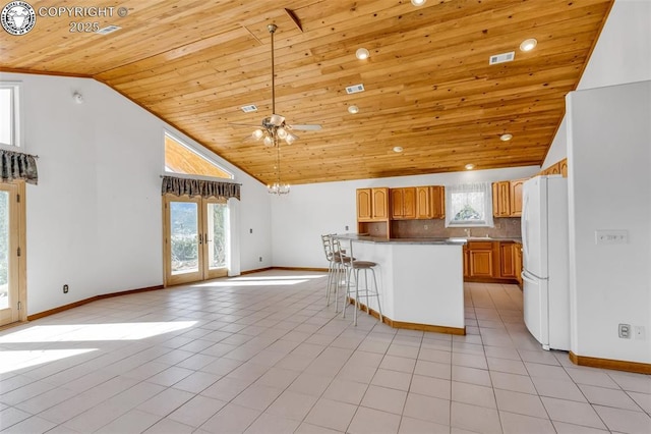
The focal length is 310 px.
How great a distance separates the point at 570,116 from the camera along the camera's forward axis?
2775mm

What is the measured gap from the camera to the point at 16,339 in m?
3.56

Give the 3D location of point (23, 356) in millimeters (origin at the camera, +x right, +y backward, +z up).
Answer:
(-3037, -3090, -1398)

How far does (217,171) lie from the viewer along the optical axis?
7.52 meters

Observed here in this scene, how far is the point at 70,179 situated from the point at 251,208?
397cm

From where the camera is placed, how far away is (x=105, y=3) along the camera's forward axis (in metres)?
3.13

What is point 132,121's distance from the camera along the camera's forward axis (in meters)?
5.87

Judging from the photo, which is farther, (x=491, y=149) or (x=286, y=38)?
(x=491, y=149)

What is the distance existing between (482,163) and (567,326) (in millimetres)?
4369

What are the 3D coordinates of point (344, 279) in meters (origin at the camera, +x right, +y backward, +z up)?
(0.39, -6.37, -1.30)

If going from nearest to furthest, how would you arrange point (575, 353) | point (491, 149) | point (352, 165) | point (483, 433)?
point (483, 433), point (575, 353), point (491, 149), point (352, 165)

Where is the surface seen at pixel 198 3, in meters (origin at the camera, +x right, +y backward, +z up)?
(-1.33, -3.22, 2.24)

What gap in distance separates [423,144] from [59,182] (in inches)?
244

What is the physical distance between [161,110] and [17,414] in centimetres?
533

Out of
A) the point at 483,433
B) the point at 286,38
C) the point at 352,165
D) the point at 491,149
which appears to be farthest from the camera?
the point at 352,165

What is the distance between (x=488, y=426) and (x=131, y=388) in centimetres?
261

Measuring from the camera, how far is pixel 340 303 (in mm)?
4887

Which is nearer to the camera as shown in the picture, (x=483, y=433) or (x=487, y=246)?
(x=483, y=433)

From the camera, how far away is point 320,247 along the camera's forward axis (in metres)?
8.25

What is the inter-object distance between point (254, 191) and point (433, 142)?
478 centimetres

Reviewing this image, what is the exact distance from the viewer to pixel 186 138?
6816 millimetres

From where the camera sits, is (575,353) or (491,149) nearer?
(575,353)

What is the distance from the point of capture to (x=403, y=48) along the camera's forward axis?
3.89 metres
